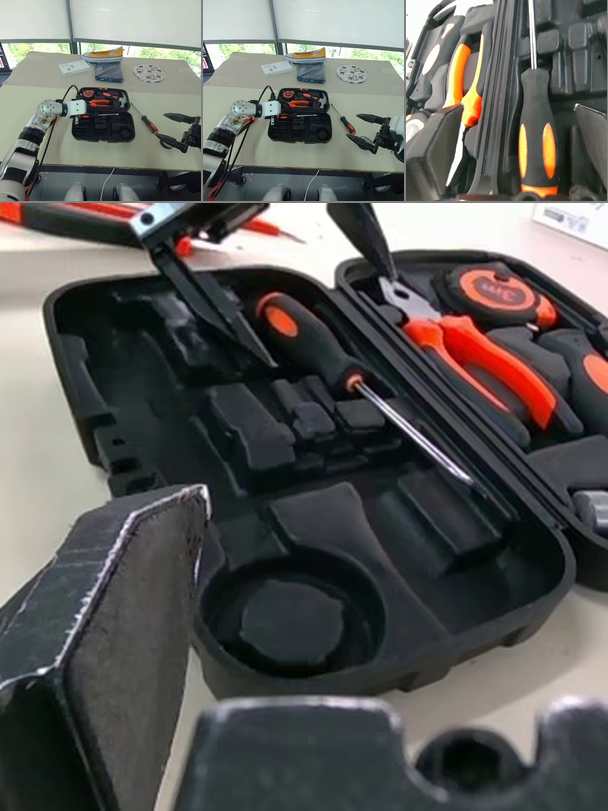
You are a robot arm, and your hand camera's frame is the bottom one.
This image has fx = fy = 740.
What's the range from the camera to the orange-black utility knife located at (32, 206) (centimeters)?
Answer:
Looks like 43.6 cm.
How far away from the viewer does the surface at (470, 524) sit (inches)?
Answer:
Roughly 11.1 in.
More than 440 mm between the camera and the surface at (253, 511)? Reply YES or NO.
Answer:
NO
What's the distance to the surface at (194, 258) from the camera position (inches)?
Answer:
17.7 in.
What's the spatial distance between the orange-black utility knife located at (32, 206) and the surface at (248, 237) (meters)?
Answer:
Looks like 0.128 m.
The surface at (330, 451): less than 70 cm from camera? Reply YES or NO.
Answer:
YES
